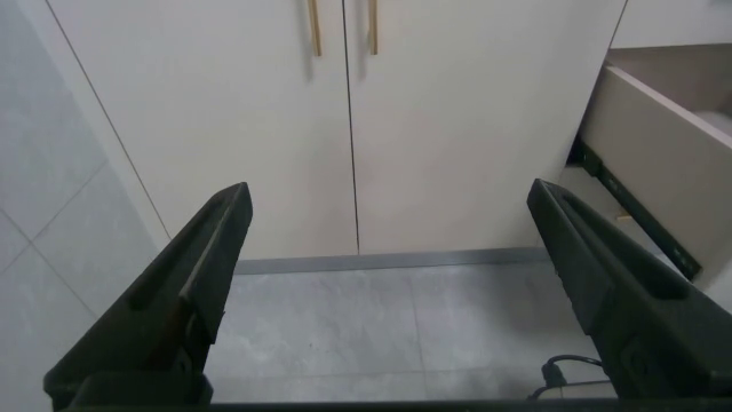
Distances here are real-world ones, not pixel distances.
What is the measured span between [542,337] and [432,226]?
35.4cm

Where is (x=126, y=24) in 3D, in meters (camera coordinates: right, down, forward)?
(-0.350, -0.272, 0.534)

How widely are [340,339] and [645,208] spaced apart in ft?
2.090

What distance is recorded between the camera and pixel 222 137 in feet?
2.181

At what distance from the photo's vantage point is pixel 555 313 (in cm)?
87.8

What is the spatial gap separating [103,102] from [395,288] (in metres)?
0.721

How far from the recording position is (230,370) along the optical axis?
0.803m

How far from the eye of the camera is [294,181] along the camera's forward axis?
73.8 centimetres

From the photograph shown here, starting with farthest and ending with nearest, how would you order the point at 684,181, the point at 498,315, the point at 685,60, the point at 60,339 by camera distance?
the point at 498,315, the point at 685,60, the point at 60,339, the point at 684,181

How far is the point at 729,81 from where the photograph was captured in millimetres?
727

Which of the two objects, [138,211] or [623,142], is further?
[138,211]

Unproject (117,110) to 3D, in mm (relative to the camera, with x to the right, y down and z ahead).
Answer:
(-420, -170, 619)

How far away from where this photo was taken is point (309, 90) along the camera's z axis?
0.617m

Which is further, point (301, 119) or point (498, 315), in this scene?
point (498, 315)

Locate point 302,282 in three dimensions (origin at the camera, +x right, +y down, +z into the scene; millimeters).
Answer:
(-167, 184, 974)

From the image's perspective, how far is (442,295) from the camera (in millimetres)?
931

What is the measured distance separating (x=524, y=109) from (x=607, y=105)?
0.130 m

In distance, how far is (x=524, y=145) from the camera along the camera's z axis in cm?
70.3

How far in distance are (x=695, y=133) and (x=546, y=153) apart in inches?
10.56

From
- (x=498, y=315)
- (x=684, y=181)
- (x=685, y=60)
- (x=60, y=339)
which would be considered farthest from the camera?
(x=498, y=315)

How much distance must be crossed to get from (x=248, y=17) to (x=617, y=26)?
55.7 cm

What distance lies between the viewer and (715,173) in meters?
0.433
